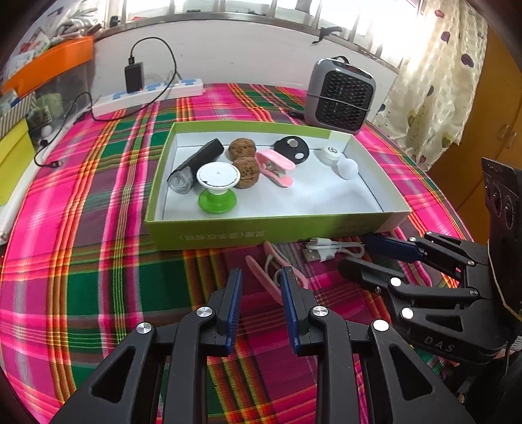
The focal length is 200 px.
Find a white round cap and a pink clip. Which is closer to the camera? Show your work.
White round cap: at (216, 177), depth ≈ 14.9 cm
Pink clip: at (274, 165), depth ≈ 19.7 cm
Depths: 14.9 < 19.7
Closer to the camera: white round cap
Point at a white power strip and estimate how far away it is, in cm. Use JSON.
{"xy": [109, 103], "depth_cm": 27.1}
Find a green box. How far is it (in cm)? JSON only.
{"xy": [176, 224], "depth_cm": 11.8}
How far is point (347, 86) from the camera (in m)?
0.246
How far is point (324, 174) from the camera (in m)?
0.231
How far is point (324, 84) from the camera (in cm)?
25.0
